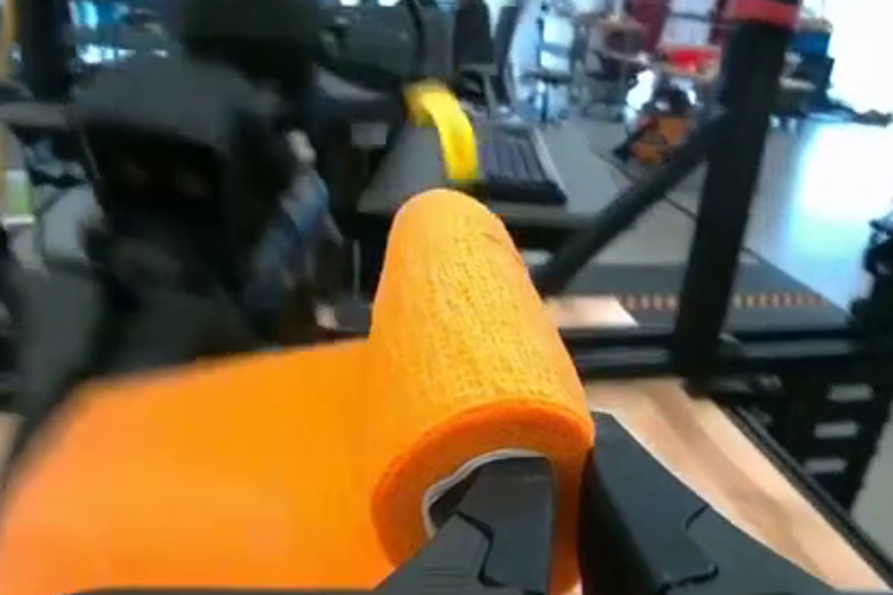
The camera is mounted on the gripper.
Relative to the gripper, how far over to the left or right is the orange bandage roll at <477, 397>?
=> 1.2cm left
